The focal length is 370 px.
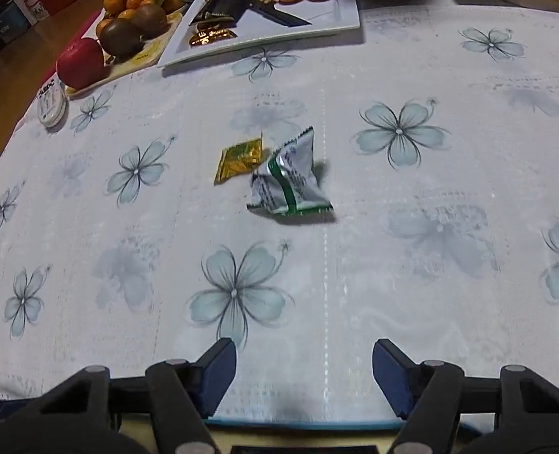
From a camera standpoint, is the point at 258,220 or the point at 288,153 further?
the point at 258,220

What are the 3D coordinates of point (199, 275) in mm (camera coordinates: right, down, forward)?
(-60, 35, 273)

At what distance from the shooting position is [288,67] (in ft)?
1.21

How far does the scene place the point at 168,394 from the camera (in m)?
0.07

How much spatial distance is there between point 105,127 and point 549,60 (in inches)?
20.32

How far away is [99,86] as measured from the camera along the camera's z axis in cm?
47.5

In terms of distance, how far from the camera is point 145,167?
0.35 m

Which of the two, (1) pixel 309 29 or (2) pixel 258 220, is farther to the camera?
(1) pixel 309 29

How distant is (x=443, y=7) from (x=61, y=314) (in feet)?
1.76

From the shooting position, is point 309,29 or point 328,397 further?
point 309,29

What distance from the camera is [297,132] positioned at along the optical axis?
31.8 cm

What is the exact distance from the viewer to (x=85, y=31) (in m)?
0.67

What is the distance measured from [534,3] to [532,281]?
1.300 feet

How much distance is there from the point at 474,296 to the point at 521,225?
0.220 ft

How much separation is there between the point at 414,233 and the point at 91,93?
0.48 metres

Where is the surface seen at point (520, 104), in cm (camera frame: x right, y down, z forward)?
(21.5, -11.6, 27.3)

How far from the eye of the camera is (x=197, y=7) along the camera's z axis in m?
0.48

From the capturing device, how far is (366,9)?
39.8 centimetres

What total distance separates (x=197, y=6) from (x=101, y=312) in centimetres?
45.8

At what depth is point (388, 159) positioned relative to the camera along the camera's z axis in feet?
0.92

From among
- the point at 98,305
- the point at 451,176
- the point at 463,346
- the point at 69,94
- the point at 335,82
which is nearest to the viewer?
the point at 463,346

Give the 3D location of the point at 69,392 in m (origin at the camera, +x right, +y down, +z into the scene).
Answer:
(-0.051, 0.038, 0.073)

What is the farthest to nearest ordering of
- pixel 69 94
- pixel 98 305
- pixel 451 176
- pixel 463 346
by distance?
pixel 69 94 > pixel 98 305 > pixel 451 176 > pixel 463 346
